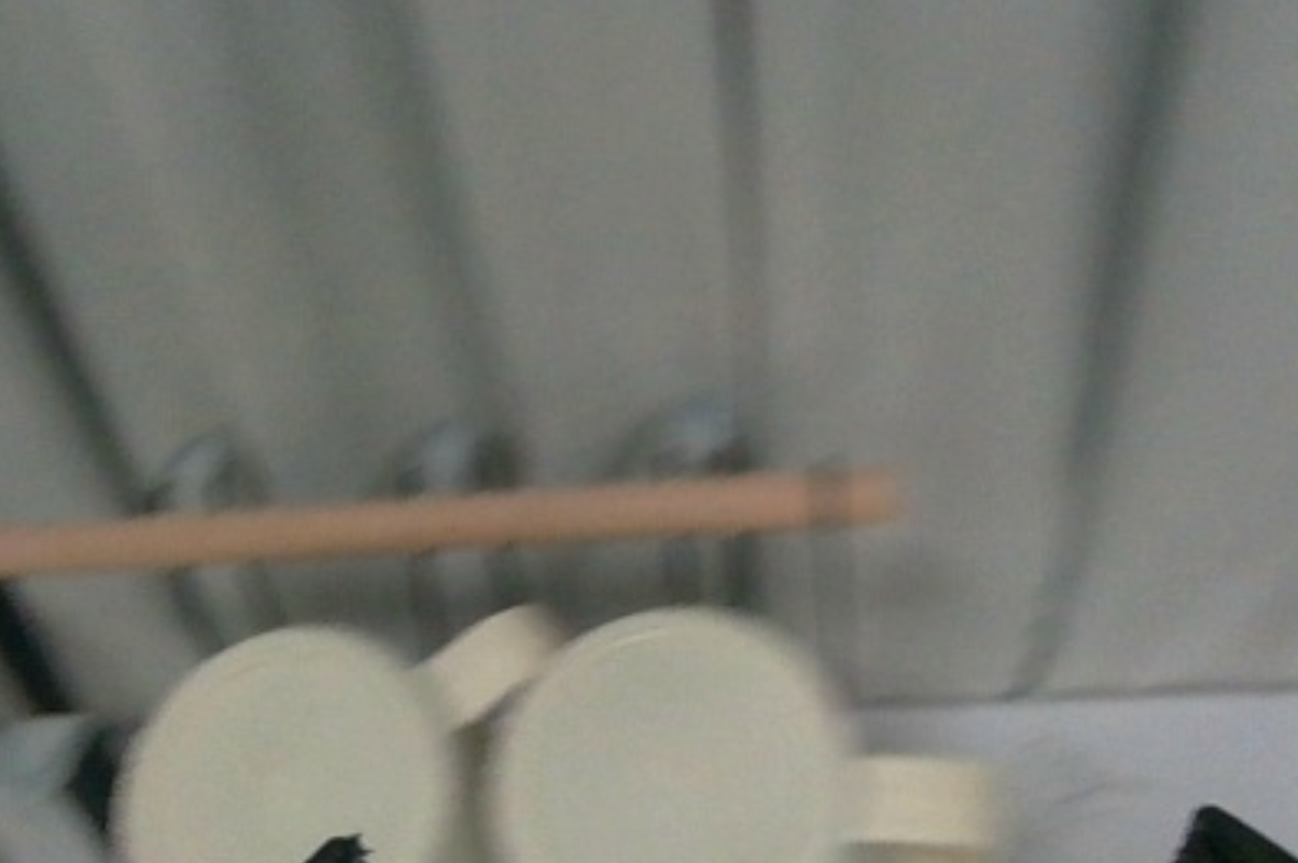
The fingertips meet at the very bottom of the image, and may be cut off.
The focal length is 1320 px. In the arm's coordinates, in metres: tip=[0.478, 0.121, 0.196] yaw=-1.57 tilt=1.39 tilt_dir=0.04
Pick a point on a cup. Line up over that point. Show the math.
Cup: at (690, 821)
Spot straight below the gripper: below the image
Error right in the image ≈ -0.016 m
Error up in the image ≈ 0.098 m
Image right, in the arm's axes = (cos(yaw), sin(yaw)) = (cos(-1.57), sin(-1.57)) = (0.001, -1.000)
Image up, in the arm's axes = (-sin(yaw), cos(yaw)) = (1.000, 0.001)
Move = error right × image right + error up × image up = -0.016 × (0.001, -1.000) + 0.098 × (1.000, 0.001) = (0.098, 0.016) m
Target = tip + move = (0.478, 0.121) + (0.098, 0.016) = (0.576, 0.137) m
Distance to move = √(0.098² + 0.016²) = 0.099 m
Already lined up (within 0.02 m)? 0.099 ≥ 0.02, so no
